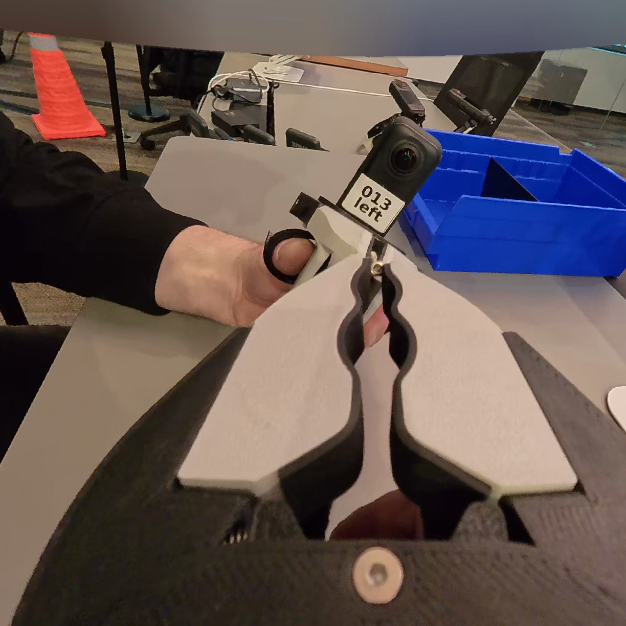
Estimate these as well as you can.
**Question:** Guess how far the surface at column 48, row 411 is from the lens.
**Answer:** About 29.9 centimeters.

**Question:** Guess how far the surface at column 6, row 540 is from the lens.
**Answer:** About 24.3 centimeters.

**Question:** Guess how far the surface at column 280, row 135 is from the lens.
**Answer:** About 99.5 centimeters.

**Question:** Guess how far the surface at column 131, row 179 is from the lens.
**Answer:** About 188.1 centimeters.

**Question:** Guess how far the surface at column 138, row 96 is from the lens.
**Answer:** About 305.6 centimeters.

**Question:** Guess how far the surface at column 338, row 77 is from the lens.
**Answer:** About 151.7 centimeters.

